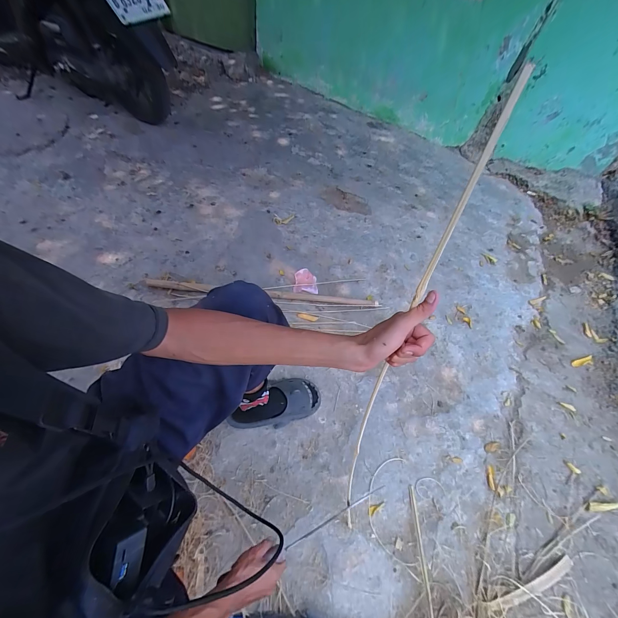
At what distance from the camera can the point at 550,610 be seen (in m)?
0.706

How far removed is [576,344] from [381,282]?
0.846 metres

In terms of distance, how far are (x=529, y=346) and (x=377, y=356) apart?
3.870ft

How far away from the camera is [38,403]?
0.289m

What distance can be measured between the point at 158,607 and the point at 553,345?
59.01 inches

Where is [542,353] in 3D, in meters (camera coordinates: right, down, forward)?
(0.960, 0.182, 1.182)

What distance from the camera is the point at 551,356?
1.174m

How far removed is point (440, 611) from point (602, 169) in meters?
2.601

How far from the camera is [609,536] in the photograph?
0.809 m

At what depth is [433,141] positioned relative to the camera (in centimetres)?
213.1

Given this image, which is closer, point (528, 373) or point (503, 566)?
point (503, 566)

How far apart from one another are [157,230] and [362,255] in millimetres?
980

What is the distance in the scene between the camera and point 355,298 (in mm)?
1234

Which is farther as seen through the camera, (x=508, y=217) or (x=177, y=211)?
(x=508, y=217)

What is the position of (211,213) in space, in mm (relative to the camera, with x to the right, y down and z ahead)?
(-499, -488, 1471)

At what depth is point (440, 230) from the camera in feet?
5.089

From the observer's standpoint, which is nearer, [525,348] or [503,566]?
[503,566]

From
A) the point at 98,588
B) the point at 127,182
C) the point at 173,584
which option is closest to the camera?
the point at 98,588

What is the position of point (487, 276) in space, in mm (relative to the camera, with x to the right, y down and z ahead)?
(868, -157, 1397)

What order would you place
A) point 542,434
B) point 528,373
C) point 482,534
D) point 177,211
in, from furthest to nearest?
point 177,211, point 528,373, point 542,434, point 482,534

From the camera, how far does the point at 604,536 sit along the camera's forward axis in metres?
0.808

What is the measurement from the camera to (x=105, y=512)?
30.4 centimetres

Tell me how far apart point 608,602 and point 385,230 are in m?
1.430
